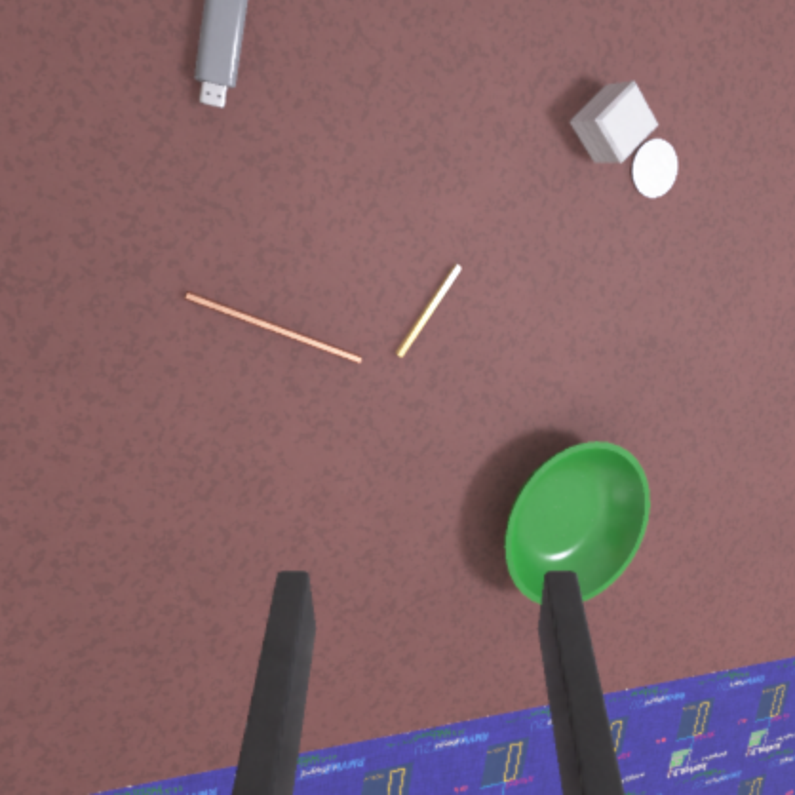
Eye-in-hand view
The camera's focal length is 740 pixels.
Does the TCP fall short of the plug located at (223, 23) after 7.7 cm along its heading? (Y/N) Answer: Y
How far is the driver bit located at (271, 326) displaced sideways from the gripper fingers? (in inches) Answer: left 2.2 in
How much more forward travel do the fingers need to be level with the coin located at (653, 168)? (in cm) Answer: 23.4 cm
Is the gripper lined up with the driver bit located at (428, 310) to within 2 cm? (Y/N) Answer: N
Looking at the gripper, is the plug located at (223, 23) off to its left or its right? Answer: left
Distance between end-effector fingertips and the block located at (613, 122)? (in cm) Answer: 22.4 cm
